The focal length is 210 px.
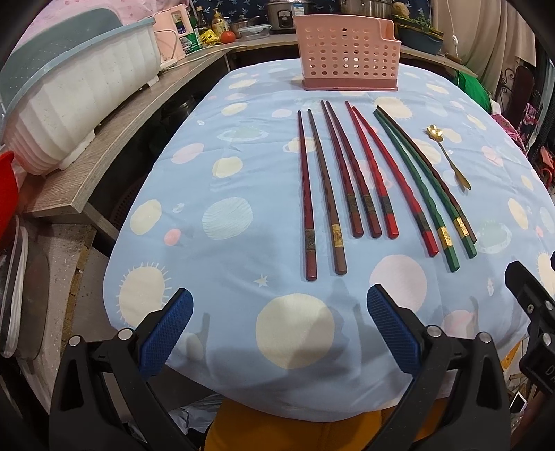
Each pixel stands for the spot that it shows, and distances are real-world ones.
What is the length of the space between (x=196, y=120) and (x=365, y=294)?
355mm

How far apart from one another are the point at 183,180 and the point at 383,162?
224 mm

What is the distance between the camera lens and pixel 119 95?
26.7 cm

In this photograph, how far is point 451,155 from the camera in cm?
19.4

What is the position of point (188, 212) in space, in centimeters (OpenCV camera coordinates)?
(-9.0, -1.3, 20.0)

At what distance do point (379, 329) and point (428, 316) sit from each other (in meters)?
0.057

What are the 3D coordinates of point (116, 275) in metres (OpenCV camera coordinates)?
(-0.169, 0.053, 0.171)

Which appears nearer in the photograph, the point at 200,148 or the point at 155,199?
the point at 155,199

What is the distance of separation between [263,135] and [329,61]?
0.630ft

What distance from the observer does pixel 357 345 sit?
0.116 metres

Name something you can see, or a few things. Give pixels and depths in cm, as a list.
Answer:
- table (242, 264): 16.2 cm
- gold spoon (447, 155): 19.5 cm
- pink basket (347, 55): 25.6 cm

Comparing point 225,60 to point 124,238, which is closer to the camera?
point 124,238

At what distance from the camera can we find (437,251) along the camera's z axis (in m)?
0.134

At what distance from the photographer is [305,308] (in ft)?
0.447

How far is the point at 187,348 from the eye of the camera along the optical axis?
0.128 m

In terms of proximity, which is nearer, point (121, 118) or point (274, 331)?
point (274, 331)

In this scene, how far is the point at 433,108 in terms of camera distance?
0.255 metres

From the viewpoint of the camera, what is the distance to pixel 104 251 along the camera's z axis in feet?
0.885
